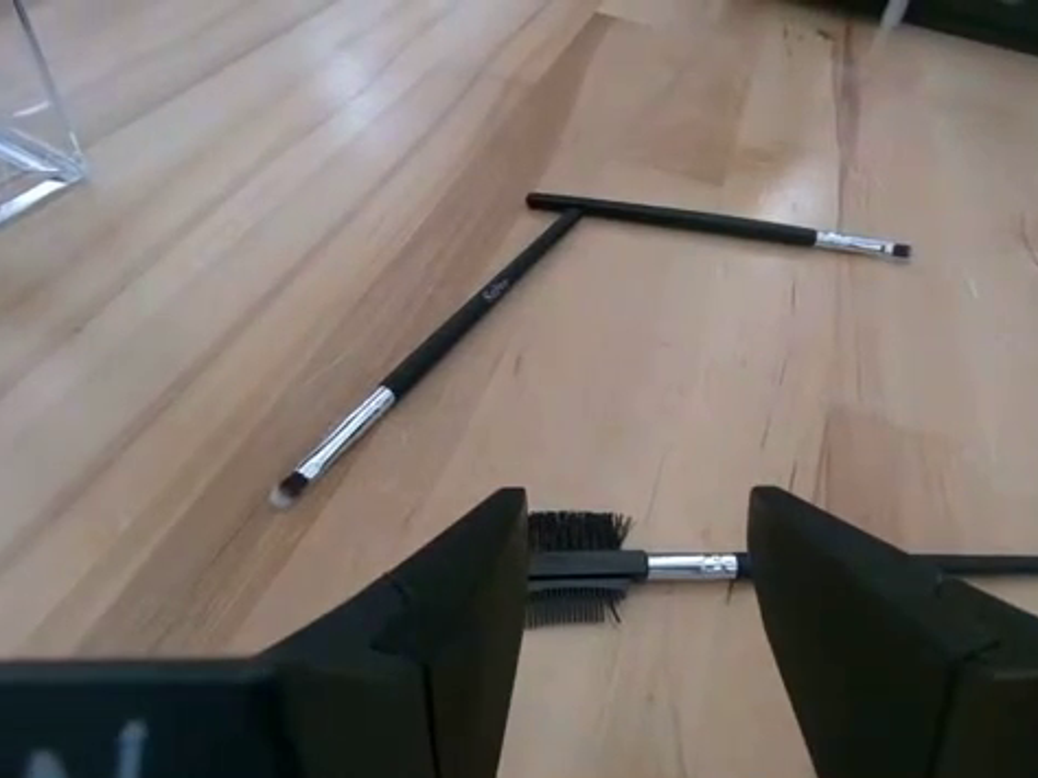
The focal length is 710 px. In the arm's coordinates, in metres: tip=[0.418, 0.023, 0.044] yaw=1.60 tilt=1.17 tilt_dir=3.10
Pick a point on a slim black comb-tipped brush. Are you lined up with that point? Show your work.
Slim black comb-tipped brush: pixel (1025, 566)
Where the gripper would land if it went straight down: (591, 673)
Gap right in the picture ≈ 0.109 m
Gap up in the picture ≈ 0.032 m
Picture right, in the arm's axes = (cos(yaw), sin(yaw)) = (cos(1.60), sin(1.60)) = (-0.029, 1.000)
Picture up, in the arm's axes = (-sin(yaw), cos(yaw)) = (-1.000, -0.029)
Move = gap right × picture right + gap up × picture up = 0.109 × (-0.029, 1.000) + 0.032 × (-1.000, -0.029) = (-0.035, 0.108) m
New position = tip + move = (0.418, 0.023) + (-0.035, 0.108) = (0.383, 0.131) m
Length of the move = √((-0.035)² + 0.108²) = 0.114 m
Lined up (within 0.02 m)? 0.114 ≥ 0.02, so no
